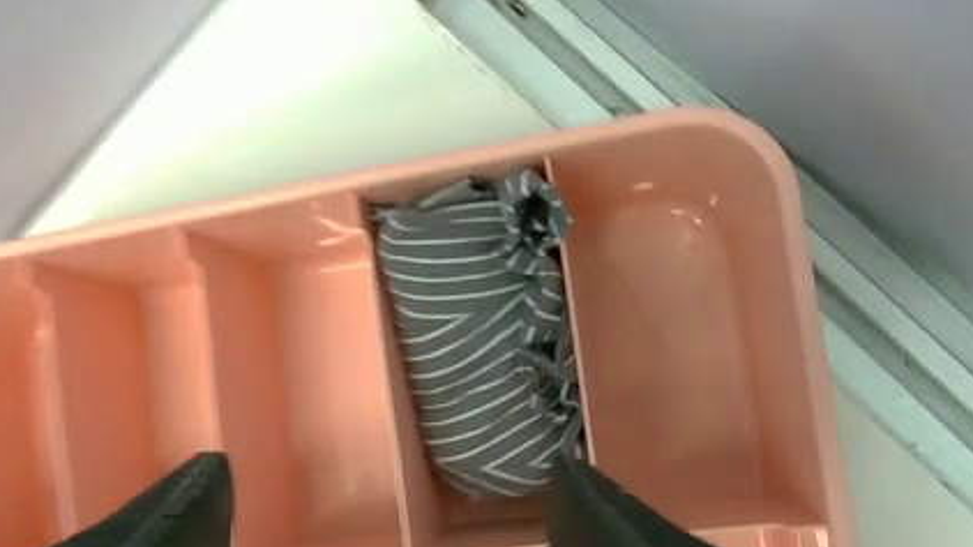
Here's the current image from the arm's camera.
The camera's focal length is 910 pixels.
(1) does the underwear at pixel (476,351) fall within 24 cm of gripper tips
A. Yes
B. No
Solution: A. Yes
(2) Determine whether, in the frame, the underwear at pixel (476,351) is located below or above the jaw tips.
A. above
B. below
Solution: A. above
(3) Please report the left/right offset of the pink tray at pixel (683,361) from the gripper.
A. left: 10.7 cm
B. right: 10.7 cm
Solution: B. right: 10.7 cm
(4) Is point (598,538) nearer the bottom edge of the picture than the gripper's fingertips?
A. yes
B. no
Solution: A. yes
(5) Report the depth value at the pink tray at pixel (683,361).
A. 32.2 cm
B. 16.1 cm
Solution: A. 32.2 cm
